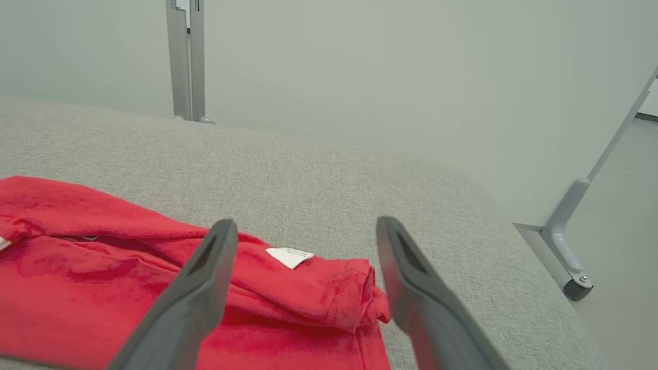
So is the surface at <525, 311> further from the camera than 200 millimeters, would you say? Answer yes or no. yes
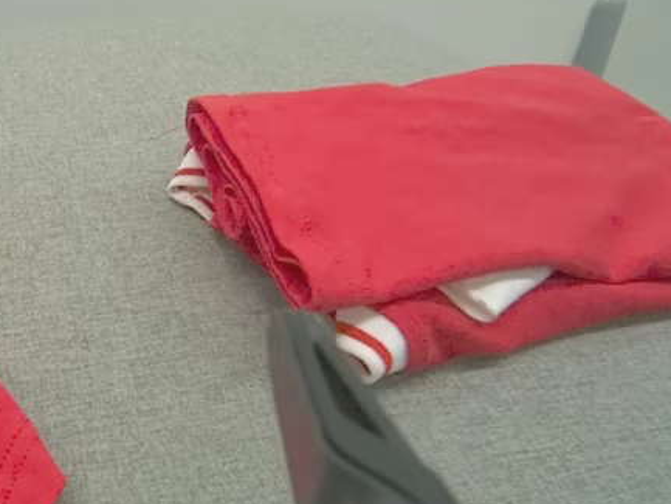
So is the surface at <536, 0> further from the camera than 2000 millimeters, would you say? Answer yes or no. no
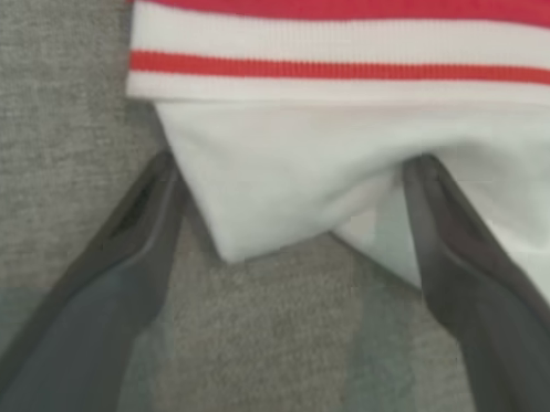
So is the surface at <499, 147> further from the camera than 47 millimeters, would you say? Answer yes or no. yes
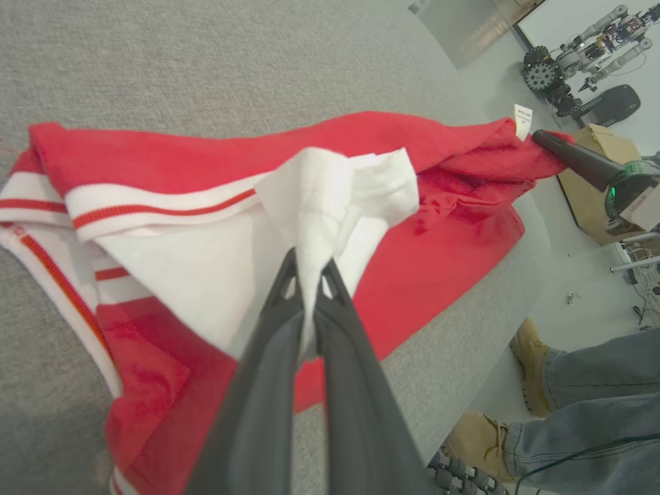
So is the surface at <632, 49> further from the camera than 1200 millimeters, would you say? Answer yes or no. yes
